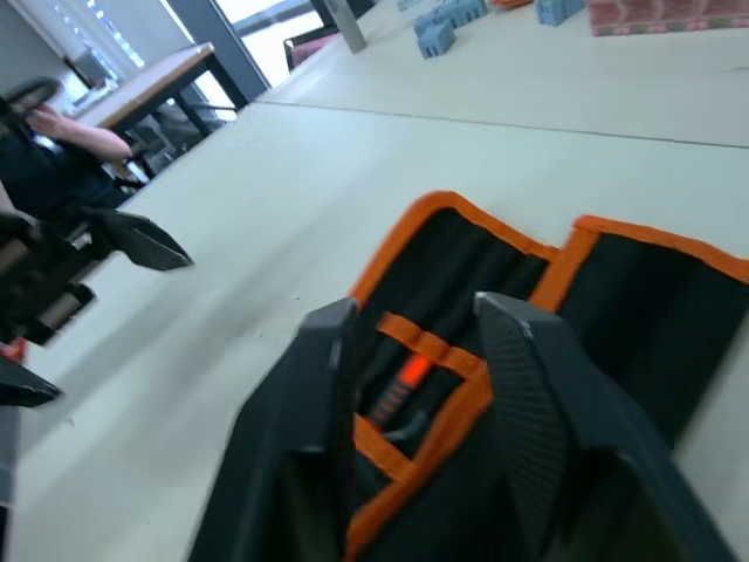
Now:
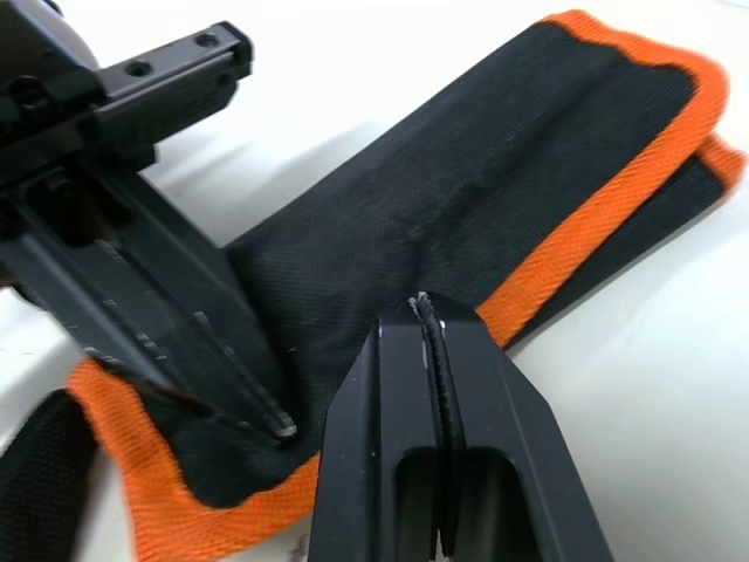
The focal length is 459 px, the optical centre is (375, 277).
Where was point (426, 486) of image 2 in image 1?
on the gripper
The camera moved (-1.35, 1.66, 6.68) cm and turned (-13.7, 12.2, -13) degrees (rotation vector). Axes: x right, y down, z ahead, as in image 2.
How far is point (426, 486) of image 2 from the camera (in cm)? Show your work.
Same point in image 1: it moves with the camera, so can't triangulate
Depth ≈ 5.9 cm
